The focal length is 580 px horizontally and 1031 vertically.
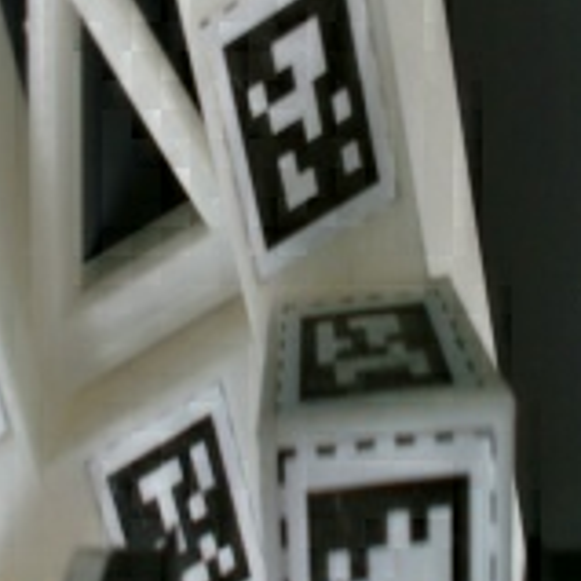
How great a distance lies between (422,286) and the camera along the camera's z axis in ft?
0.314

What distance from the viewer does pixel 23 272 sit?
104mm

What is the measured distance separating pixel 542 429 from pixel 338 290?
13.9cm

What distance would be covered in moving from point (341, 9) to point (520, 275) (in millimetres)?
129

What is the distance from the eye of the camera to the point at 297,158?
94 mm

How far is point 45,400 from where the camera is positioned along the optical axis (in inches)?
4.14

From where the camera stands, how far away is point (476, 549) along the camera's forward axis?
0.071 meters

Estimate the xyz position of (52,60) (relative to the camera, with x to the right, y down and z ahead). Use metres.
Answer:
(-0.040, -0.022, 0.099)

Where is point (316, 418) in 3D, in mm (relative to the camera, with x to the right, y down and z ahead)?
(3, 9, 70)

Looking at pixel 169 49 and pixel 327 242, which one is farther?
pixel 169 49

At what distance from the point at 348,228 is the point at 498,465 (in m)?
0.035

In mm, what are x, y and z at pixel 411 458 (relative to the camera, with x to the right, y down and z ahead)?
(15, 11, 69)

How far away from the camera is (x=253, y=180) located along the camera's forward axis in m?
0.094

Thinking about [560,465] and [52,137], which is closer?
[52,137]

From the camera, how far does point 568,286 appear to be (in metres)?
0.196

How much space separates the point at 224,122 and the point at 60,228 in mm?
34

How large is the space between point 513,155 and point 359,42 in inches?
4.57

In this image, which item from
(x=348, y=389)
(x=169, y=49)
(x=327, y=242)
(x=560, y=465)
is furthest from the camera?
(x=560, y=465)

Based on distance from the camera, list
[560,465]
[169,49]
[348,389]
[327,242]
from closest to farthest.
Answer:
[348,389] < [327,242] < [169,49] < [560,465]

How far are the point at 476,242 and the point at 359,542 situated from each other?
10.7cm

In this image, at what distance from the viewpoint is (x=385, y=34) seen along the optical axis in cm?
9.0

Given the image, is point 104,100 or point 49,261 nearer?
point 49,261

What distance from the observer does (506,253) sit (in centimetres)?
19.4
